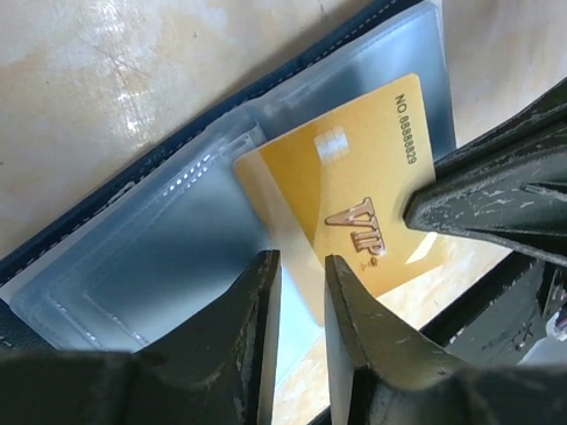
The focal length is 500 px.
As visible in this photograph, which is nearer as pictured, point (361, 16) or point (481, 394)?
point (481, 394)

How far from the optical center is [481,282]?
332mm

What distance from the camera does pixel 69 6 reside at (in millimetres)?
98

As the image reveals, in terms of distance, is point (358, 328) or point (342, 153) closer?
point (358, 328)

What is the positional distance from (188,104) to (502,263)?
288 mm

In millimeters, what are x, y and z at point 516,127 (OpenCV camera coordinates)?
(70, -25, 148)

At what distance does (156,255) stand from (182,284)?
0.043 ft

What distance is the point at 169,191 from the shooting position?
0.126 metres

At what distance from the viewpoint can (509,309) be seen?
0.365 meters

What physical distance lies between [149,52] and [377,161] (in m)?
0.068

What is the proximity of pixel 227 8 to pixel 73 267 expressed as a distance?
7.1 centimetres

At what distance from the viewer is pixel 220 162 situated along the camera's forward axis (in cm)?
13.2

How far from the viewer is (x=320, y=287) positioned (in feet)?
0.553

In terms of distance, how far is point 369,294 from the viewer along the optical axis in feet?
0.351

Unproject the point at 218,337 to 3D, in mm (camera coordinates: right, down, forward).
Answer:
(-11, 21, 87)

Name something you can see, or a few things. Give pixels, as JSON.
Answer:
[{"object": "clear plastic sleeves", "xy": [147, 261]}]

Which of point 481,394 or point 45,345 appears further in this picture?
point 45,345

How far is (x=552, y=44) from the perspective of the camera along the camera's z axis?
9.78 inches
